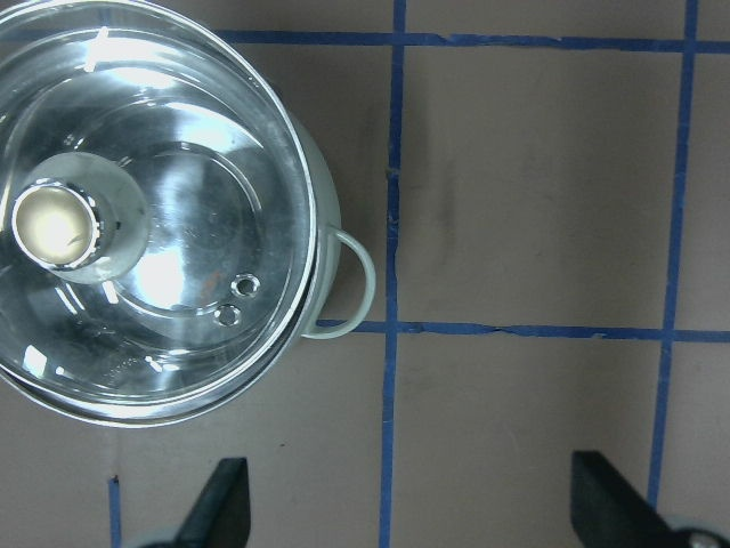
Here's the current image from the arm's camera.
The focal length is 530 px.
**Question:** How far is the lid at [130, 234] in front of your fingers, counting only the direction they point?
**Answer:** I'd say 4.8 in.

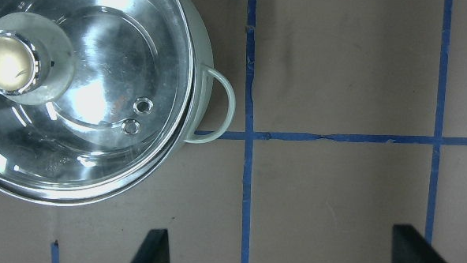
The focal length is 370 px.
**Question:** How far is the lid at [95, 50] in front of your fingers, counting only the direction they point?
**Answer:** I'd say 10.1 in.

